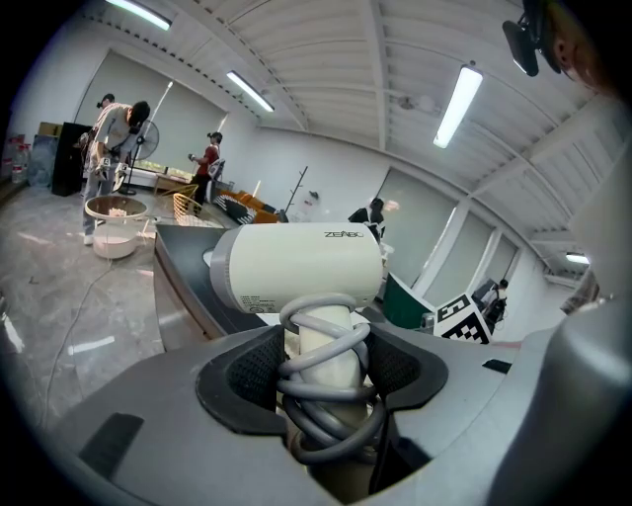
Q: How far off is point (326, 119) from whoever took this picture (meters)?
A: 2.631 meters
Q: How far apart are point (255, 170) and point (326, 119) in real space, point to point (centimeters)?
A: 236.2 centimeters
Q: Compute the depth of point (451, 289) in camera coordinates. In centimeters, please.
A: 253.8 centimeters
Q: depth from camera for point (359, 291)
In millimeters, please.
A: 88 millimeters
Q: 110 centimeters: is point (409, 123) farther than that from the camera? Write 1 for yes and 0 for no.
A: 1
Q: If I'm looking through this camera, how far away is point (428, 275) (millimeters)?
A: 2707 millimeters
